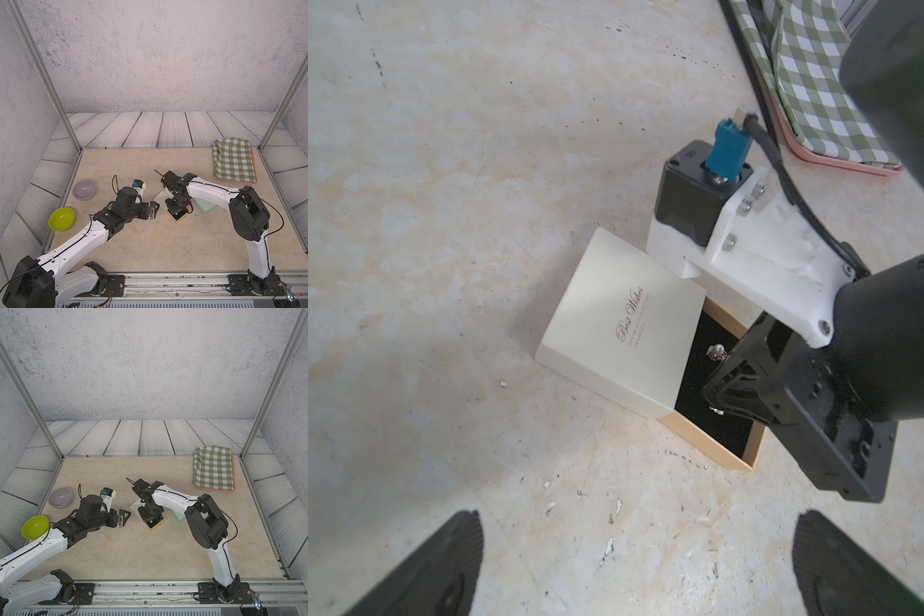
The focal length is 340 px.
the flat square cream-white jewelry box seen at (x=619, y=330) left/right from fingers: 0.2 inches left.
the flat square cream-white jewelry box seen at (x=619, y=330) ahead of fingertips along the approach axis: 5.1 inches.
